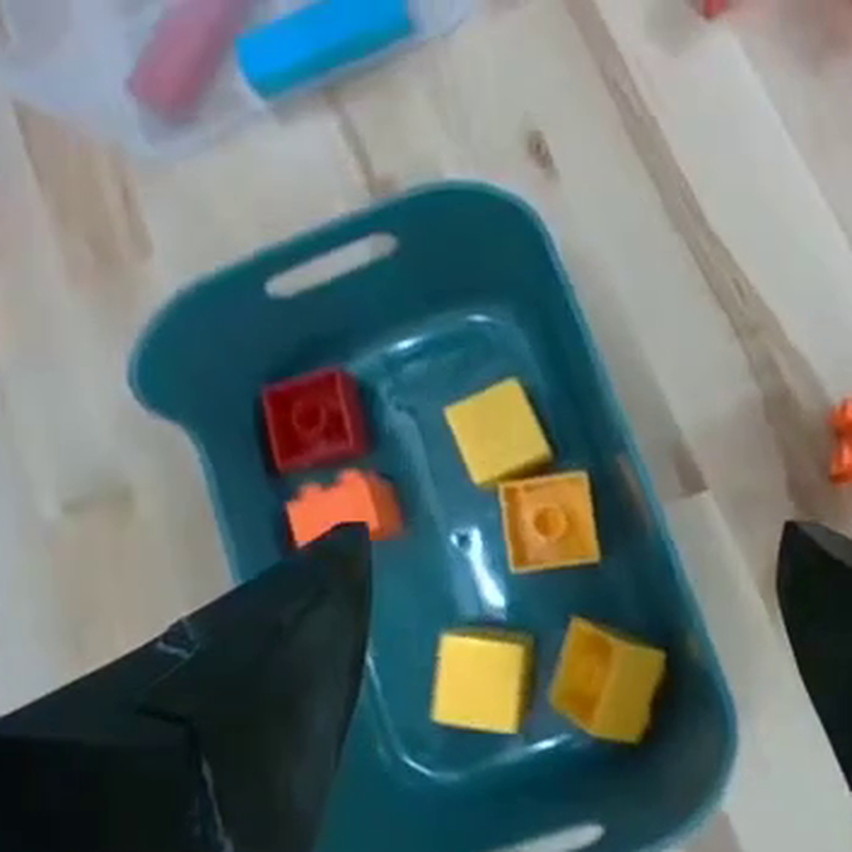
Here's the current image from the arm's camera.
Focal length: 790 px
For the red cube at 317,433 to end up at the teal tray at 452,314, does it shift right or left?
right
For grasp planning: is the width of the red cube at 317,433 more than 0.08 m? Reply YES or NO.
NO
